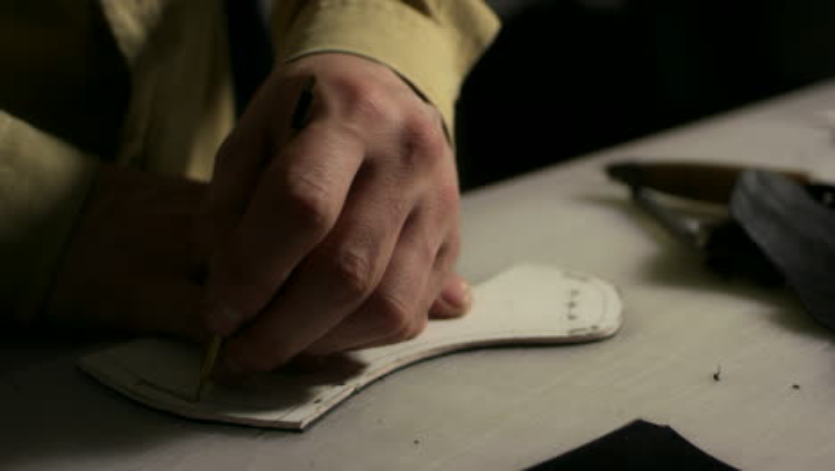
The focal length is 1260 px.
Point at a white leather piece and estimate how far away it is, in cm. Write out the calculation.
Location: (320, 393)
Endpoints: (79, 366), (620, 302)
Size in the image = sqrt((620 - 79)^2 + (366 - 302)^2) = 545 px
Real size ≈ 21.5 cm
Distance = focal length * real size / size in the image = 1260 * 21.5 / 545 = 49.7 cm
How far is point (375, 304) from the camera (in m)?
0.462
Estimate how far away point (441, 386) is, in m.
0.480
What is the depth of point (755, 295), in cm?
55.6
